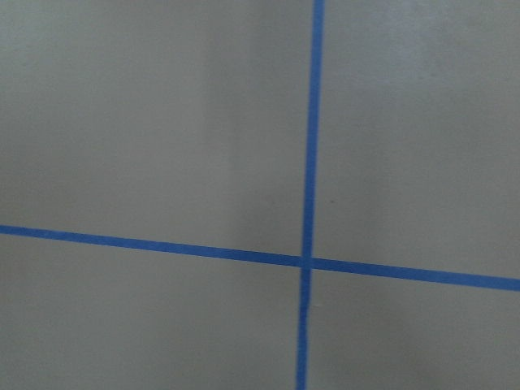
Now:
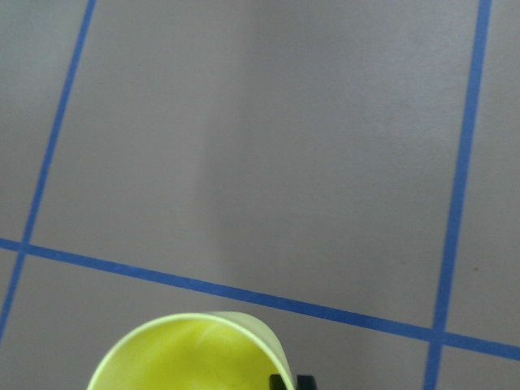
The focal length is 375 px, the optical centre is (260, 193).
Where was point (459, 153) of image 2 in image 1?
[312, 98]
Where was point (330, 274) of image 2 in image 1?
[216, 222]
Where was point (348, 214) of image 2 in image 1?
[225, 168]
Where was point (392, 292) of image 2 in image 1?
[267, 230]
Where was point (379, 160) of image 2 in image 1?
[246, 115]
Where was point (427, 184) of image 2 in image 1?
[288, 131]
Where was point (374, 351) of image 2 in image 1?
[258, 281]
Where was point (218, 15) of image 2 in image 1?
out of view
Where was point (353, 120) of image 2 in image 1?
[220, 81]
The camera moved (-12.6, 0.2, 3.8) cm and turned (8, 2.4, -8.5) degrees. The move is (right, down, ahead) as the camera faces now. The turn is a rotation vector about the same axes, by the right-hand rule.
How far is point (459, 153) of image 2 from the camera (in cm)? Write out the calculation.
Match in image 1: (312, 98)
Lens distortion: small
Corrected for the turn = (312, 98) rotated by (-8, -2.4, 8.5) degrees = (304, 160)
Disparity in x = 304 - 459 = -155 px
Pixels from centre = 304 - 260 = 44 px
Depth = (focal length * move right - pixels from centre * move ahead) / disparity = (375 * (-12.6) - 44 * 3.8) / (-155) = (-4725 - 167.2) / (-155) = -4892.2 / (-155) = 31.6 cm
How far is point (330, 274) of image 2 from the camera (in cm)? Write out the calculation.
Match in image 1: (216, 222)
Lens distortion: small
Corrected for the turn = (216, 222) rotated by (-8, -2.4, 8.5) degrees = (191, 267)
Disparity in x = 191 - 330 = -139 px
Pixels from centre = 191 - 260 = -69 px
Depth = (focal length * move right - pixels from centre * move ahead) / disparity = (375 * (-12.6) - (-69) * 3.8) / (-139) = (-4725 - (-262.2)) / (-139) = -4462.8 / (-139) = 32.1 cm
